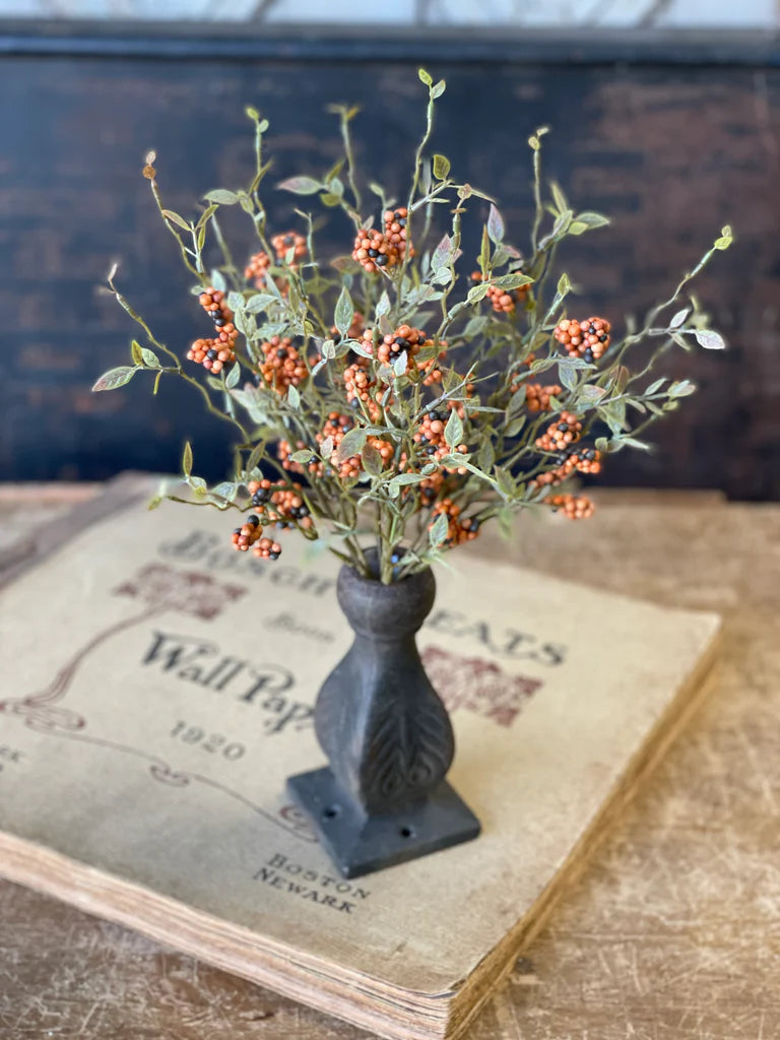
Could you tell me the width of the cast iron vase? 68 mm
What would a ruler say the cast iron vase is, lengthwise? 158 mm
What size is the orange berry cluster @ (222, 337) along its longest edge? 38 mm
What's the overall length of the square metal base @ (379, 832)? 95 mm
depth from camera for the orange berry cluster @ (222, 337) 819 mm
